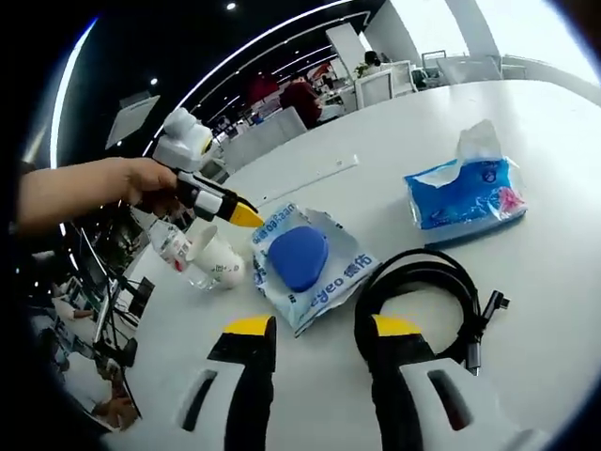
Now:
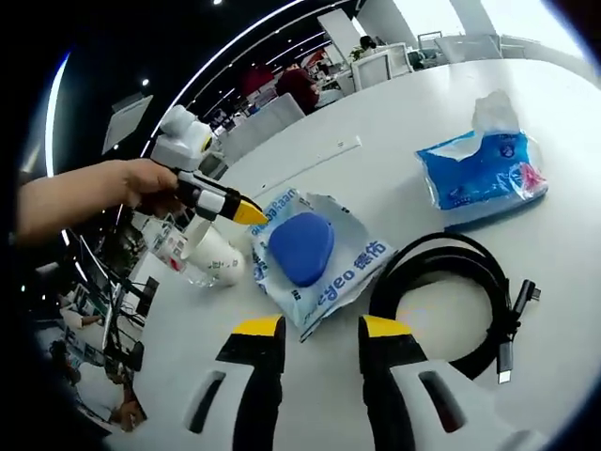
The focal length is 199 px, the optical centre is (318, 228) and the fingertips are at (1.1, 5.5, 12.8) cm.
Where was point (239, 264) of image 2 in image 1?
[240, 269]
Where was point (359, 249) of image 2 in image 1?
[349, 260]
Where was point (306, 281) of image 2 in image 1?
[302, 287]
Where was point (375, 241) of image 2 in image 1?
[363, 254]
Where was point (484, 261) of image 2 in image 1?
[457, 274]
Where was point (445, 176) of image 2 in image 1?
[427, 199]
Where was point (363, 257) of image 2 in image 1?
[352, 267]
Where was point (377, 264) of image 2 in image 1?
[364, 273]
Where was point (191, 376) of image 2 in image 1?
[185, 376]
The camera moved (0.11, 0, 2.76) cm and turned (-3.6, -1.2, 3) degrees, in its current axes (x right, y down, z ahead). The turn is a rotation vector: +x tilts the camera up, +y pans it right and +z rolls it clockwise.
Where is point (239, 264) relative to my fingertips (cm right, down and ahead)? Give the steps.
Same point in image 1: (240, 269)
Lens distortion: small
Corrected for the turn = (240, 269) rotated by (3.6, 1.2, -3) degrees = (248, 260)
Shift in x = 248 - 239 = 9 px, too small to triangulate
Estimated depth ~ 26.5 cm
Right of the camera ~ -11.2 cm
Down from the camera ~ 5.1 cm
From the fingertips = (right, down, depth) - fingertips = (-11.2, 5.1, 26.5) - (1.1, 5.5, 12.8) = (-12.3, -0.4, 13.7) cm
If I closed now, would that point be between the fingertips? no
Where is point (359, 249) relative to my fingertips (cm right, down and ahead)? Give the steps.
Same point in image 1: (349, 260)
Lens distortion: small
Corrected for the turn = (349, 260) rotated by (3.6, 1.2, -3) degrees = (354, 246)
Shift in x = 354 - 359 = -5 px, too small to triangulate
Estimated depth ~ 17.4 cm
Right of the camera = (x - centre x) * depth / focal length = (359 - 318) * 17.4 / 199 = 3.6 cm
Down from the camera = (y - centre y) * depth / focal length = (249 - 228) * 17.4 / 199 = 1.8 cm
From the fingertips = (right, down, depth) - fingertips = (3.6, 1.8, 17.4) - (1.1, 5.5, 12.8) = (2.5, -3.7, 4.6) cm
If I closed now, would that point be between the fingertips? no
